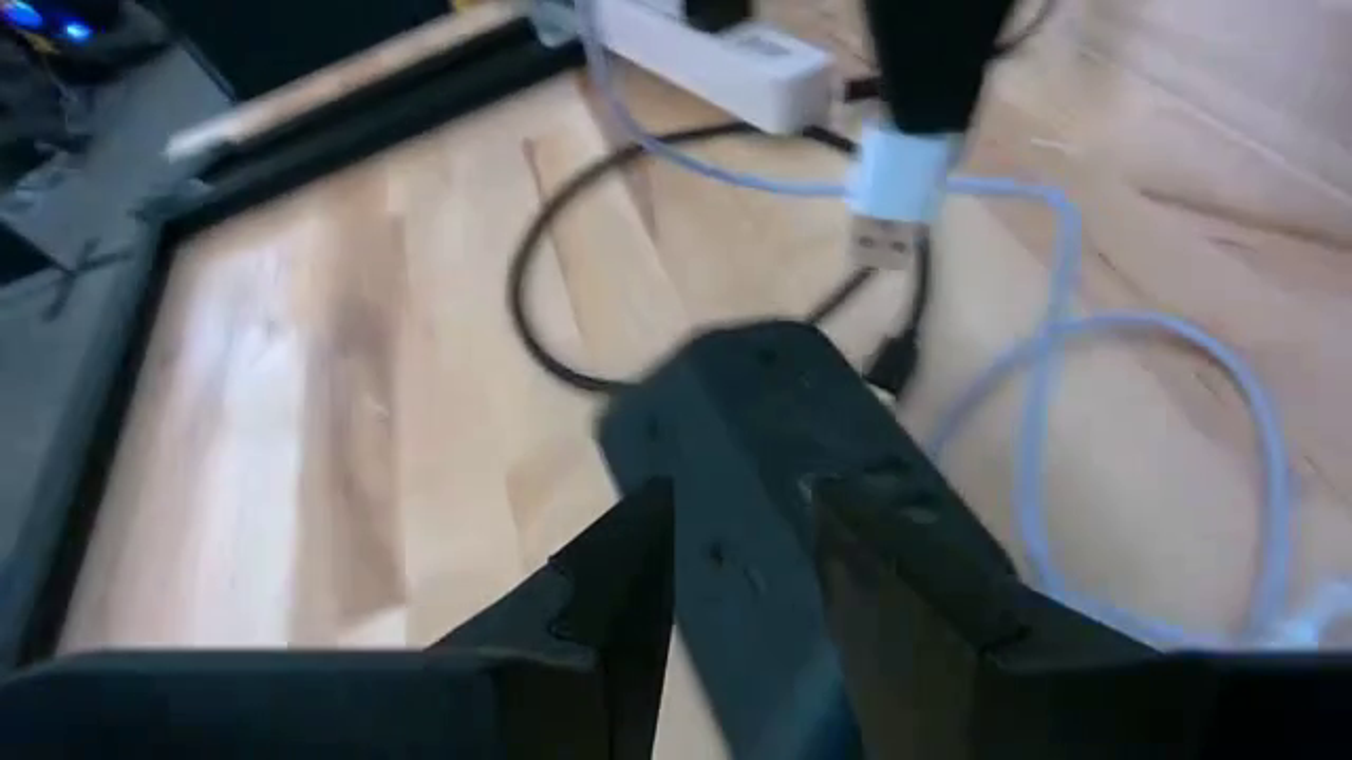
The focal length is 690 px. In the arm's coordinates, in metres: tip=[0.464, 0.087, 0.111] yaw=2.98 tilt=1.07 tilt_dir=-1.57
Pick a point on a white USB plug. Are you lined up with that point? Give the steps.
White USB plug: at (905, 180)
Spot straight below the gripper: (797, 625)
Offset right in the picture ≈ 0.035 m
Offset up in the picture ≈ 0.042 m
Picture right, in the arm's axes = (cos(yaw), sin(yaw)) = (cos(2.98), sin(2.98)) = (-0.987, 0.161)
Picture up, in the arm's axes = (-sin(yaw), cos(yaw)) = (-0.161, -0.987)
Move = offset right * picture right + offset up * picture up = 0.035 * (-0.987, 0.161) + 0.042 * (-0.161, -0.987) = (-0.041, -0.036) m
Target = tip + move = (0.464, 0.087) + (-0.041, -0.036) = (0.423, 0.051) m
Length of the move = sqrt((-0.041)^2 + (-0.036)^2) = 0.055 m
Lined up (within 0.02 m)? 0.055 >= 0.02, so no
